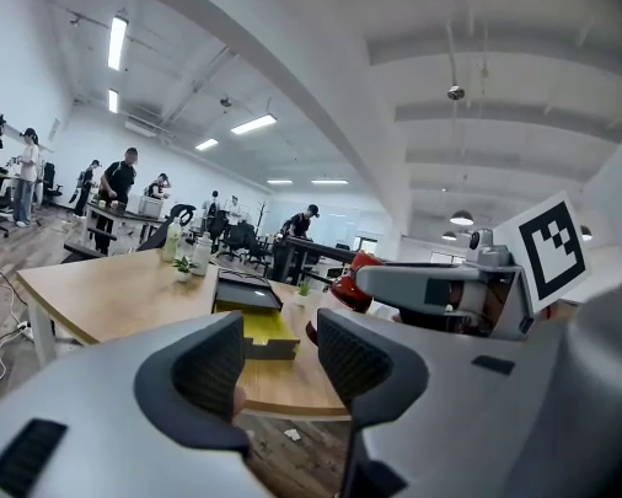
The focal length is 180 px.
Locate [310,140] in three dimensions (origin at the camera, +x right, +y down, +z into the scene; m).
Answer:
(0.047, -2.820, 4.362)

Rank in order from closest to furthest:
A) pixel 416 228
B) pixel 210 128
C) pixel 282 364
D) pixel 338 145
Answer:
pixel 282 364
pixel 338 145
pixel 210 128
pixel 416 228

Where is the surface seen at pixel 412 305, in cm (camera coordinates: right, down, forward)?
(7.7, 4.4, 13.4)

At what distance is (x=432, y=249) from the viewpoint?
244.74 inches

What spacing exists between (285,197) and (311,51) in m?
4.909

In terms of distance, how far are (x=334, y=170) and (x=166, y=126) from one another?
5.389m

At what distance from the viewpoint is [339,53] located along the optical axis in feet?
4.463

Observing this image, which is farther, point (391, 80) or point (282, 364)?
point (391, 80)

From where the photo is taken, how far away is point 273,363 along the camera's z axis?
0.388 metres

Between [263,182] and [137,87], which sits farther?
[263,182]

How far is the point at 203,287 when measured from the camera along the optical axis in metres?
0.647

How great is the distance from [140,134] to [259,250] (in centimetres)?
487.8

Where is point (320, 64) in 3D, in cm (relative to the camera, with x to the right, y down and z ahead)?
(14.5, -161.2, 118.0)

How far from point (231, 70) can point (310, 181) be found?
397.4 cm

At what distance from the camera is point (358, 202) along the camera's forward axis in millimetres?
5645

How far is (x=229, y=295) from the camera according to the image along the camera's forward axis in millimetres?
516

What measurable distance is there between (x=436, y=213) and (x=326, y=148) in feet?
15.844

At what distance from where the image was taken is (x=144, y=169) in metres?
3.636

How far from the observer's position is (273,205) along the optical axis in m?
5.910

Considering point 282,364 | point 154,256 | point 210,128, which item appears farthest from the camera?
point 210,128

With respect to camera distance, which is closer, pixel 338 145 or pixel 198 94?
pixel 338 145

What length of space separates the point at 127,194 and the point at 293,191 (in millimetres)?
4648

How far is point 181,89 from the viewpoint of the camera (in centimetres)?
242.0
